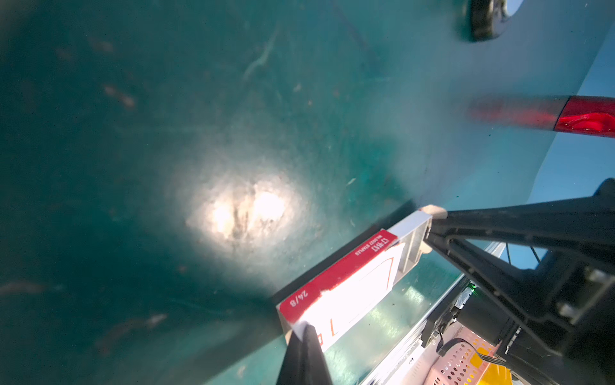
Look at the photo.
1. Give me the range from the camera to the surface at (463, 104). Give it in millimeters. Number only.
123
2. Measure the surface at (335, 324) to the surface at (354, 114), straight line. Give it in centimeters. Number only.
8.8
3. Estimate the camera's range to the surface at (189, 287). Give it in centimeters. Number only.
6.3
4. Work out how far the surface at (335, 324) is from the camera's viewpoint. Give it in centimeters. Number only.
10.5
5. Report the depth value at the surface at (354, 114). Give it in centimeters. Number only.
7.6
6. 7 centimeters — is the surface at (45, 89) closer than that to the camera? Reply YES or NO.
YES
